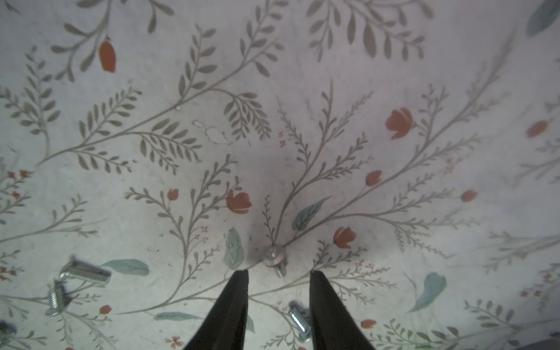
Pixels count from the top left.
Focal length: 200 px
- How far away does the point at (477, 231) sit from the point where this was shot? Measure in meters.
- It's roughly 0.099 m from the lens.
- What's the range from the camera to the point at (408, 139)? Measure in meters.
- It's about 0.088 m away.
- Please tell me the depth of the point at (347, 293) as seen from the camera. Measure in meters.
- It's roughly 0.110 m from the lens.
- Can you tell how much farther the camera is from the point at (169, 285) than from the point at (294, 84)? Measure in meters.
- Approximately 0.029 m.
